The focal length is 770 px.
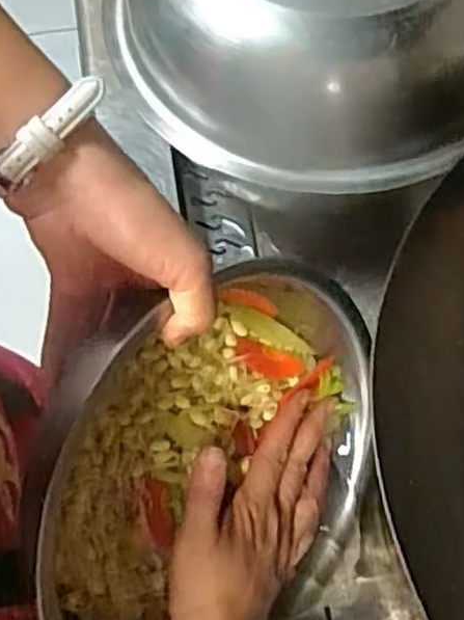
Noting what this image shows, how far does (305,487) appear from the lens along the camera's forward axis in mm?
481

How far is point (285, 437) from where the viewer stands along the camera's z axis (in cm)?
46.7

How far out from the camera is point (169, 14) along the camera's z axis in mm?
508

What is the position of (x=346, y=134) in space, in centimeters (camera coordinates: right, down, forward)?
(7.9, -12.1, 52.2)

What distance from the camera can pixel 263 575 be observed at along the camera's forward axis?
0.44m

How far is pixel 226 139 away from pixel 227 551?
0.28m

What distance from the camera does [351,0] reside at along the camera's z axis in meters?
0.47

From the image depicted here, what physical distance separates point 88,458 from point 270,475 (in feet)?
0.35

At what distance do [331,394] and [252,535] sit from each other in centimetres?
10.4

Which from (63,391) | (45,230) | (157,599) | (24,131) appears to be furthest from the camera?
(157,599)

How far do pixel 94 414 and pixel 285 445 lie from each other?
0.11m

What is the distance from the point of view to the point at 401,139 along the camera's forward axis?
526 millimetres

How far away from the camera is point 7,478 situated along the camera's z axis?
53.6 cm

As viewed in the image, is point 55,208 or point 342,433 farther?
point 342,433

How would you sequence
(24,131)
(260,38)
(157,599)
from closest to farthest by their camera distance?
(24,131) < (157,599) < (260,38)

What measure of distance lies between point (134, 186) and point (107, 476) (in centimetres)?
17.7

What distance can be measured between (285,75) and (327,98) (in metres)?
0.03

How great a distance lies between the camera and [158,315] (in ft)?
1.19

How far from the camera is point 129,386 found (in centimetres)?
44.2

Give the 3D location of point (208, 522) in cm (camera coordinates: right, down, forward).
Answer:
(-1.2, 11.6, 43.1)

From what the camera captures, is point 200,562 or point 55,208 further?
point 200,562

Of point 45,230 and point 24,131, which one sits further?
point 45,230

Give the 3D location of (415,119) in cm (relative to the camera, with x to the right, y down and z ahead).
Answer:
(12.8, -13.2, 52.3)
